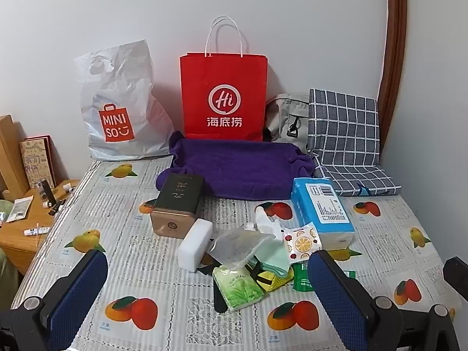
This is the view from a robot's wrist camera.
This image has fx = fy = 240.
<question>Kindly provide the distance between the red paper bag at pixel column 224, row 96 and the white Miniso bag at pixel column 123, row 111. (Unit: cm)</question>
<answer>~26.4 centimetres</answer>
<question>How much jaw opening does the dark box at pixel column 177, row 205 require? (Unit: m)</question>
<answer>Maybe 0.080 metres.</answer>
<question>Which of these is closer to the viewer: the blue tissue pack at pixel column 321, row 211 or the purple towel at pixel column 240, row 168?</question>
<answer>The blue tissue pack sits closer.</answer>
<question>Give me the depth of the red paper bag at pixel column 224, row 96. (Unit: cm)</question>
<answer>The camera is 60.5 centimetres from the red paper bag at pixel column 224, row 96.</answer>
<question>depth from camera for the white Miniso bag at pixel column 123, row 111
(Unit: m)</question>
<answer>Its depth is about 0.537 metres.</answer>
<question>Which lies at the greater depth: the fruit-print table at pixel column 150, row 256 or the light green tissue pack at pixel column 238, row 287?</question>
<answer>It would be the fruit-print table.</answer>
